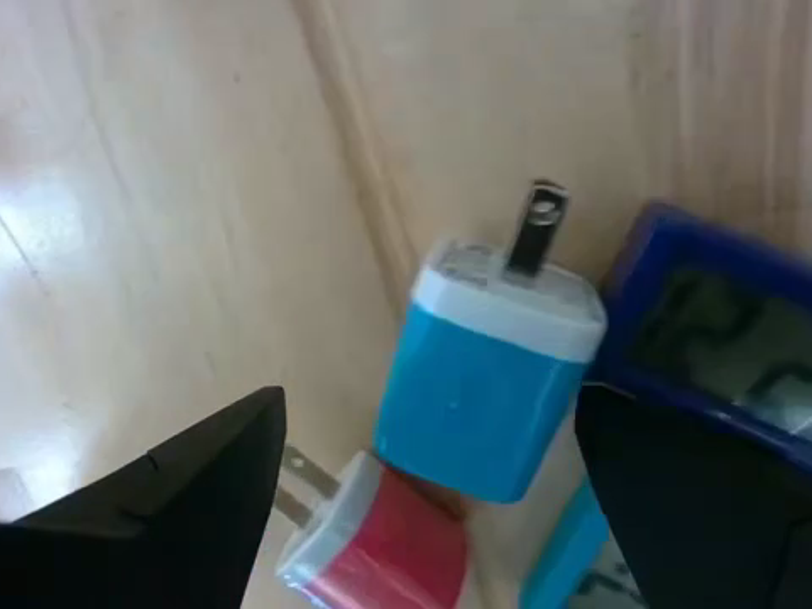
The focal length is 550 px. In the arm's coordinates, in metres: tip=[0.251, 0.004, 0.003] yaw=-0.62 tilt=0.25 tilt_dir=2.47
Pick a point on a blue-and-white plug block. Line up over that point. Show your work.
Blue-and-white plug block: at (489, 381)
Going straight down, the gripper lands at: (434, 404)
Error right in the picture ~ 0.011 m
Error up in the picture ~ 0.013 m
Picture right, in the arm's axes = (cos(yaw), sin(yaw)) = (cos(-0.62), sin(-0.62)) = (0.814, -0.581)
Picture up, in the arm's axes = (-sin(yaw), cos(yaw)) = (0.581, 0.814)
Move = error right * picture right + error up * picture up = 0.011 * (0.814, -0.581) + 0.013 * (0.581, 0.814) = (0.017, 0.004) m
Target = tip + move = (0.251, 0.004) + (0.017, 0.004) = (0.268, 0.008) m
Length of the move = sqrt(0.017**2 + 0.004**2) = 0.017 m
Already lined up (within 0.02 m)? 0.017 < 0.02, so yes
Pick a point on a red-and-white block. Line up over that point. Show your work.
Red-and-white block: at (388, 542)
Going straight down, the gripper lands at: (434, 404)
Error right in the picture ~ -0.008 m
Error up in the picture ~ -0.033 m
Picture right, in the arm's axes = (cos(yaw), sin(yaw)) = (cos(-0.62), sin(-0.62)) = (0.814, -0.581)
Picture up, in the arm's axes = (-sin(yaw), cos(yaw)) = (0.581, 0.814)
Move = error right * picture right + error up * picture up = -0.008 * (0.814, -0.581) + (-0.033) * (0.581, 0.814) = (-0.026, -0.022) m
Target = tip + move = (0.251, 0.004) + (-0.026, -0.022) = (0.225, -0.018) m
Length of the move = sqrt((-0.026)**2 + (-0.022)**2) = 0.034 m
Already lined up (within 0.02 m)? 0.034 >= 0.02, so no
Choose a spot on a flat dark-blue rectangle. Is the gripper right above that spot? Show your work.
Flat dark-blue rectangle: at (753, 345)
Going straight down, the gripper lands at: (434, 404)
Error right in the picture ~ 0.057 m
Error up in the picture ~ 0.015 m
Picture right, in the arm's axes = (cos(yaw), sin(yaw)) = (cos(-0.62), sin(-0.62)) = (0.814, -0.581)
Picture up, in the arm's axes = (-sin(yaw), cos(yaw)) = (0.581, 0.814)
Move = error right * picture right + error up * picture up = 0.057 * (0.814, -0.581) + 0.015 * (0.581, 0.814) = (0.055, -0.021) m
Target = tip + move = (0.251, 0.004) + (0.055, -0.021) = (0.306, -0.017) m
Length of the move = sqrt(0.055**2 + (-0.021)**2) = 0.059 m
Lined up (within 0.02 m)? 0.059 >= 0.02, so no
